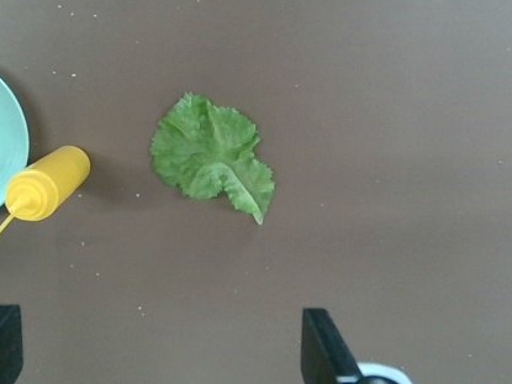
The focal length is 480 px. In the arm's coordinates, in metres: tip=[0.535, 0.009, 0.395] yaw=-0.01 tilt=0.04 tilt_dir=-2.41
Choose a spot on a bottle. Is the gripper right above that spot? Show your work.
Bottle: pixel (40, 187)
Spot straight below the gripper: (195, 149)
Error right in the picture ≈ -0.132 m
Error up in the picture ≈ -0.010 m
Picture right, in the arm's axes = (cos(yaw), sin(yaw)) = (cos(-0.01), sin(-0.01)) = (1.000, -0.010)
Picture up, in the arm's axes = (-sin(yaw), cos(yaw)) = (0.010, 1.000)
Move = error right × picture right + error up × picture up = -0.132 × (1.000, -0.010) + (-0.010) × (0.010, 1.000) = (-0.132, -0.009) m
Target = tip + move = (0.535, 0.009) + (-0.132, -0.009) = (0.403, 0.000) m
Distance to move = √((-0.132)² + (-0.009)²) = 0.132 m
Lined up (within 0.02 m)? 0.132 ≥ 0.02, so no
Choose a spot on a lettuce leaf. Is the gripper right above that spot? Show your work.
Lettuce leaf: pixel (204, 142)
Spot straight below the gripper: (195, 149)
Error right in the picture ≈ 0.010 m
Error up in the picture ≈ 0.008 m
Picture right, in the arm's axes = (cos(yaw), sin(yaw)) = (cos(-0.01), sin(-0.01)) = (1.000, -0.010)
Picture up, in the arm's axes = (-sin(yaw), cos(yaw)) = (0.010, 1.000)
Move = error right × picture right + error up × picture up = 0.010 × (1.000, -0.010) + 0.008 × (0.010, 1.000) = (0.010, 0.008) m
Target = tip + move = (0.535, 0.009) + (0.010, 0.008) = (0.545, 0.017) m
Distance to move = √(0.010² + 0.008²) = 0.013 m
Lined up (within 0.02 m)? 0.013 < 0.02, so yes
